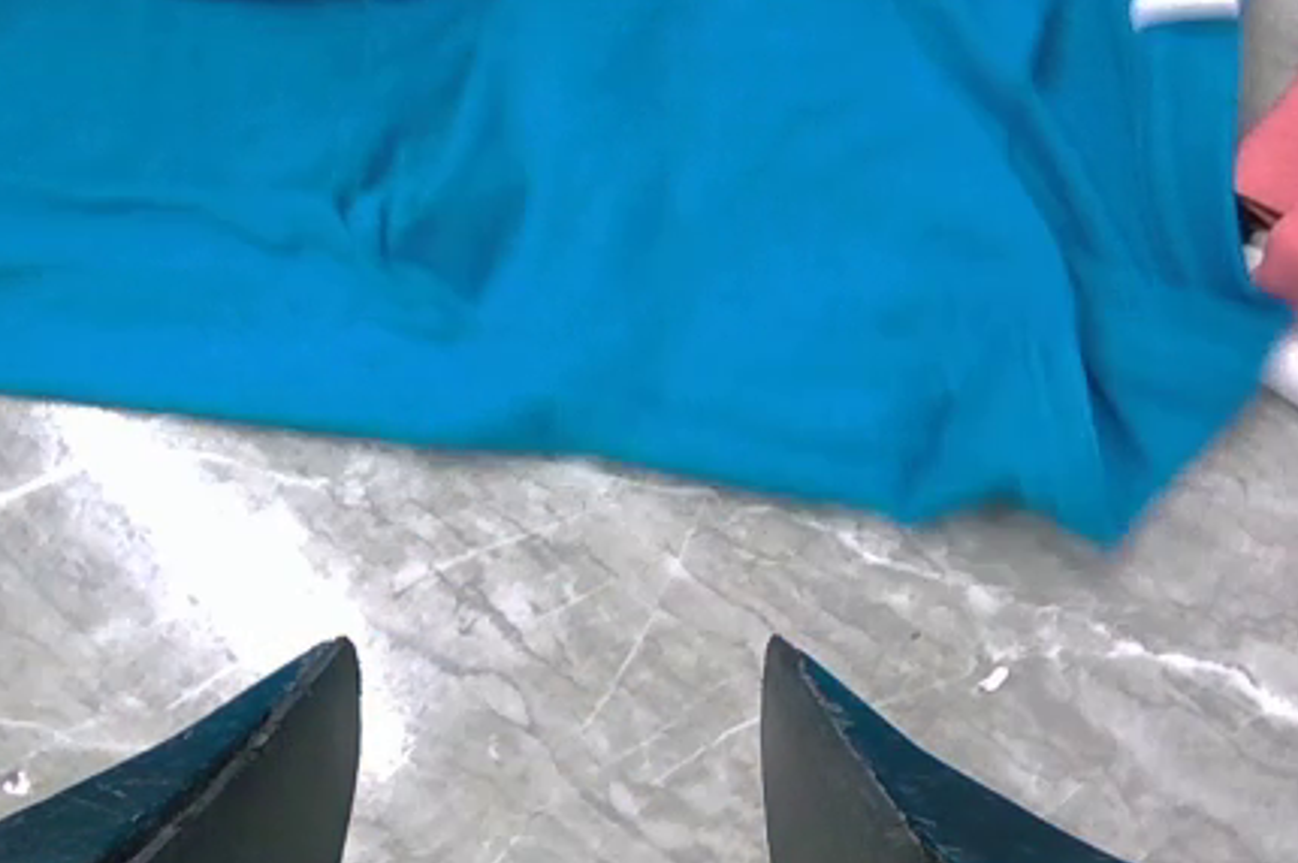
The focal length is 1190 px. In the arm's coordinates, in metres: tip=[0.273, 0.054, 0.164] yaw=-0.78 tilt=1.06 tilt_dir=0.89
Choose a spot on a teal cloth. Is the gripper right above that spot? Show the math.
Teal cloth: pixel (744, 149)
Where the gripper would land: (687, 710)
Offset right in the image: about 0.017 m
Offset up in the image: about 0.148 m
Image right, in the arm's axes = (cos(yaw), sin(yaw)) = (cos(-0.78), sin(-0.78)) = (0.711, -0.703)
Image up, in the arm's axes = (-sin(yaw), cos(yaw)) = (0.703, 0.711)
Move = offset right * image right + offset up * image up = 0.017 * (0.711, -0.703) + 0.148 * (0.703, 0.711) = (0.116, 0.093) m
Goal = tip + move = (0.273, 0.054) + (0.116, 0.093) = (0.389, 0.147) m
Distance to move = sqrt(0.116^2 + 0.093^2) = 0.149 m
Lined up (within 0.02 m)? 0.149 >= 0.02, so no
